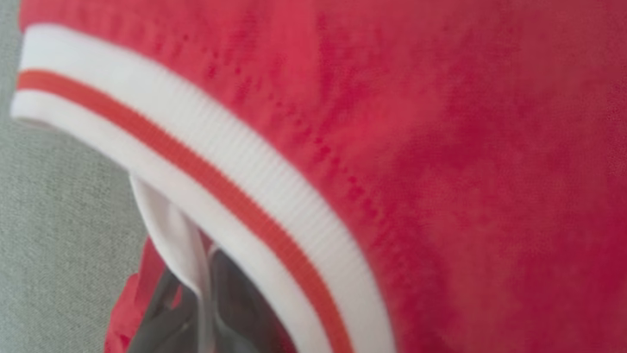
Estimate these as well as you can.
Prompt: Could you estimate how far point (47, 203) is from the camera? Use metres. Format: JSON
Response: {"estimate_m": 0.160}

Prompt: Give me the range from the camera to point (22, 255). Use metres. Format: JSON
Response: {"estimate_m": 0.170}

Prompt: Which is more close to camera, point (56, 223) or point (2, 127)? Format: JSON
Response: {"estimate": "point (56, 223)"}

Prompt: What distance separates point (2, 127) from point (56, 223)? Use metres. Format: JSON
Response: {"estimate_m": 0.065}

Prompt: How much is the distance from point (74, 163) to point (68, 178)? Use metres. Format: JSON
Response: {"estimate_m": 0.007}

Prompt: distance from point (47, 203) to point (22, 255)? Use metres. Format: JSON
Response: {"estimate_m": 0.035}

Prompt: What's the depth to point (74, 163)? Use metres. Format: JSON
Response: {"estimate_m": 0.152}

